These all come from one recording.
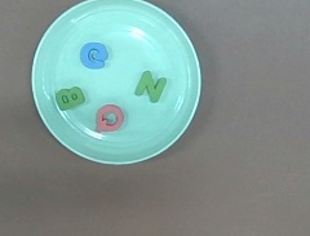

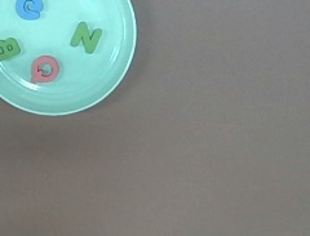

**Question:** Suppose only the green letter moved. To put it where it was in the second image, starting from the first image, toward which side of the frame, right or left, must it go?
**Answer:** left

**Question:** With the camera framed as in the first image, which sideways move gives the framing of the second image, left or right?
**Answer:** right

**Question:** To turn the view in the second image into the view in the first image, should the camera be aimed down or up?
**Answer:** up

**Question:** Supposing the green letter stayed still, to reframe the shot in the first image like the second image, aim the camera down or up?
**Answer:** down

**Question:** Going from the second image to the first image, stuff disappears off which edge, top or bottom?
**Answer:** bottom

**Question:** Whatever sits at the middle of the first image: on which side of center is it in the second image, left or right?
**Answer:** left

